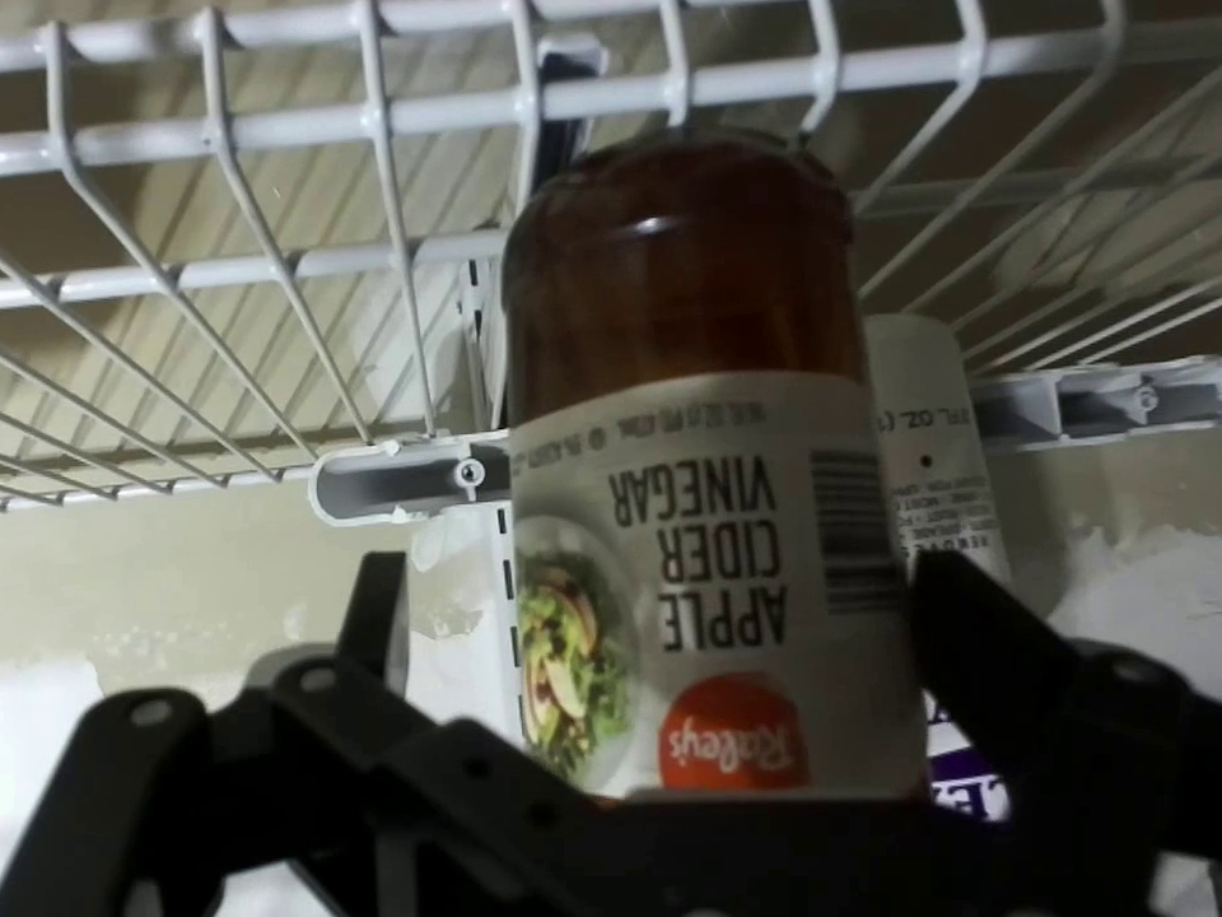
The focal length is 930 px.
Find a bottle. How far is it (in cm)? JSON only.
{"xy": [717, 651], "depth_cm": 14.8}
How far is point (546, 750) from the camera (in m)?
0.166
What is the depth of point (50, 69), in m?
0.149
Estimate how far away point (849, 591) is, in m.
0.152
